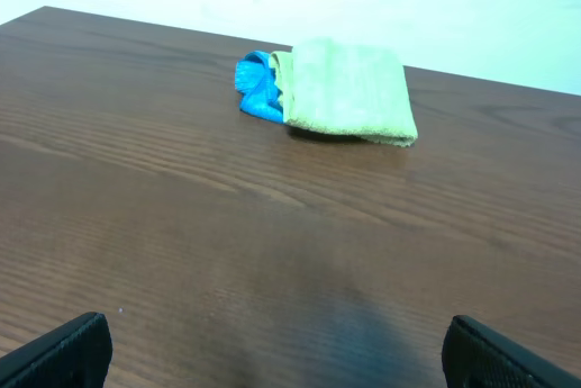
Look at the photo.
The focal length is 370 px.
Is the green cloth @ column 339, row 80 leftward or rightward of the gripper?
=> Right
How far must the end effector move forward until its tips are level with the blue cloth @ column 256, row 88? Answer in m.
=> Approximately 0.370 m
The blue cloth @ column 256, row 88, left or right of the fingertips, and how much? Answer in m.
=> 0.020 m left
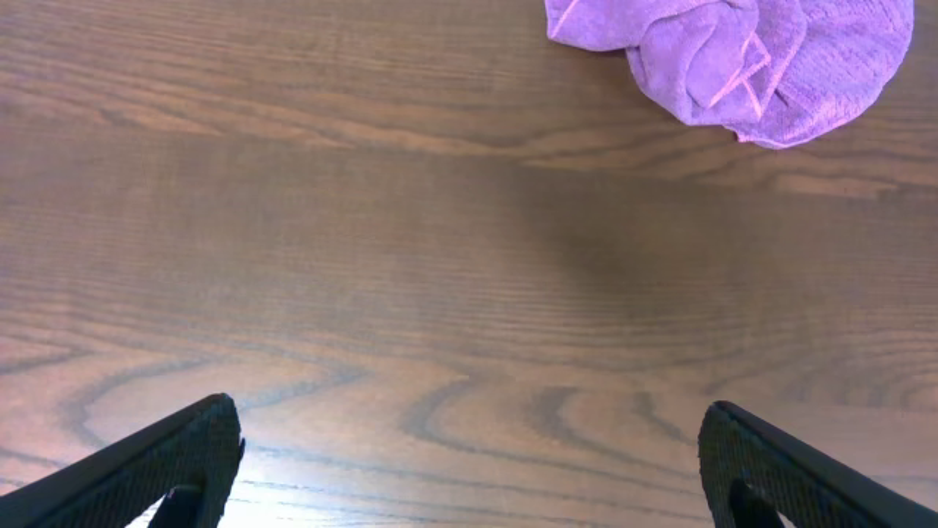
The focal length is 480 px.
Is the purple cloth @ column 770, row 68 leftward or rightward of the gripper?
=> Right
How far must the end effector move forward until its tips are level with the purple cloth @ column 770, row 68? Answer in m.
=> Approximately 0.362 m
